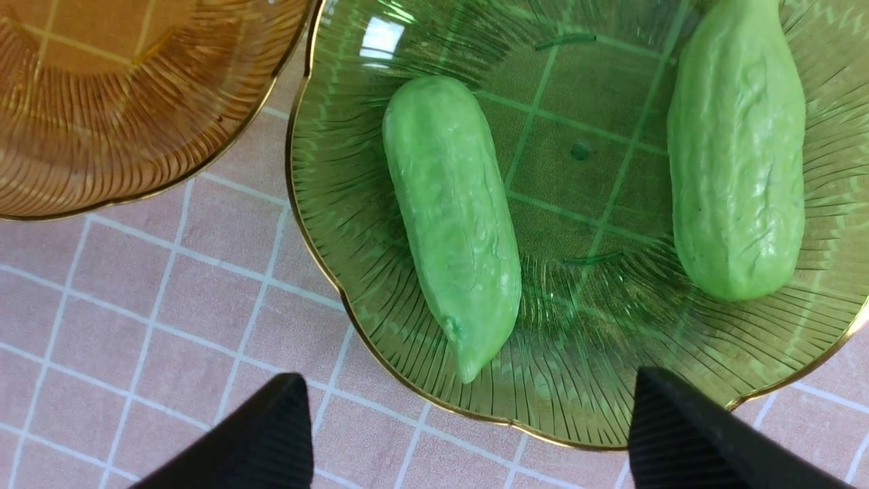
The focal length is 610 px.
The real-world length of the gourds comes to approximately 119 millimeters.
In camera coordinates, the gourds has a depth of 248 millimeters.
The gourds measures 44 millimeters across.
